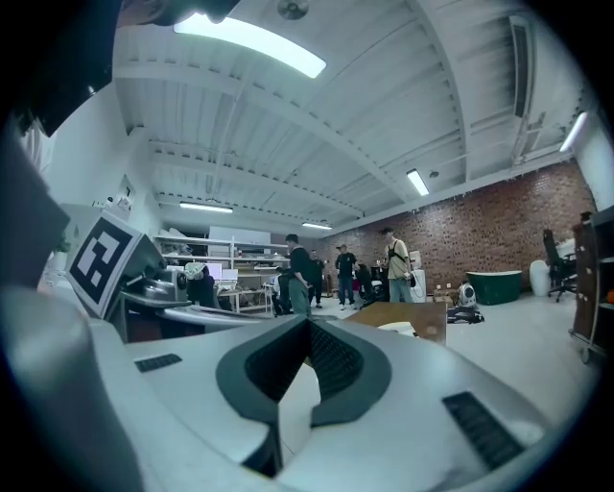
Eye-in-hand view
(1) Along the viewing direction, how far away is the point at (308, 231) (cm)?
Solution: 515.6 centimetres
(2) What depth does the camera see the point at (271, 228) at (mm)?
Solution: 4419 millimetres
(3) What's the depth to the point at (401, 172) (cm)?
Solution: 239.2 centimetres
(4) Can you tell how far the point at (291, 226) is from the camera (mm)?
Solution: 4776 millimetres
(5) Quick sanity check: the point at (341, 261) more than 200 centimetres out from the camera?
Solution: yes
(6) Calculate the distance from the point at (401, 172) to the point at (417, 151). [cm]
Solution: 59.7 centimetres
